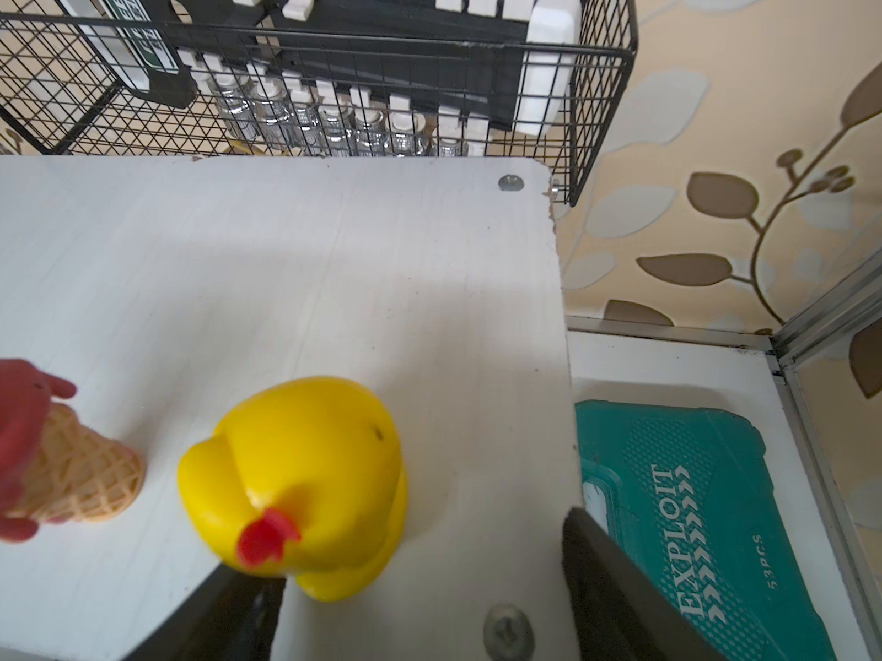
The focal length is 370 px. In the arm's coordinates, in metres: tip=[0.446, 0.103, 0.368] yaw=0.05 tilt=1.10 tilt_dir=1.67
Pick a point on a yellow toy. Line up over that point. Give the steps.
Yellow toy: at (302, 457)
Where the gripper would land: (421, 541)
Offset right in the picture: about -0.017 m
Offset up in the picture: about 0.006 m
Picture right, in the arm's axes = (cos(yaw), sin(yaw)) = (cos(0.05), sin(0.05)) = (0.999, 0.050)
Picture up, in the arm's axes = (-sin(yaw), cos(yaw)) = (-0.050, 0.999)
Move = offset right * picture right + offset up * picture up = -0.017 * (0.999, 0.050) + 0.006 * (-0.050, 0.999) = (-0.017, 0.005) m
Target = tip + move = (0.446, 0.103) + (-0.017, 0.005) = (0.429, 0.108) m
Distance to move = sqrt((-0.017)^2 + 0.005^2) = 0.018 m
Lined up already (within 0.02 m)? 0.018 < 0.02, so yes
